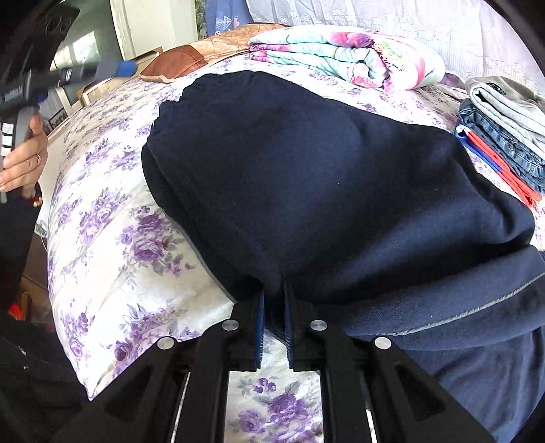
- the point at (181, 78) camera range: 0.403 meters
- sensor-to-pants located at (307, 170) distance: 0.153 meters
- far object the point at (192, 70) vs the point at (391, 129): the point at (192, 70)
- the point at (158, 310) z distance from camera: 0.108 meters
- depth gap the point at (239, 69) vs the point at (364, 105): 0.146 meters
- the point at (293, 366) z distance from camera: 0.064 meters
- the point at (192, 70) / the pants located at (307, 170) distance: 0.538 meters
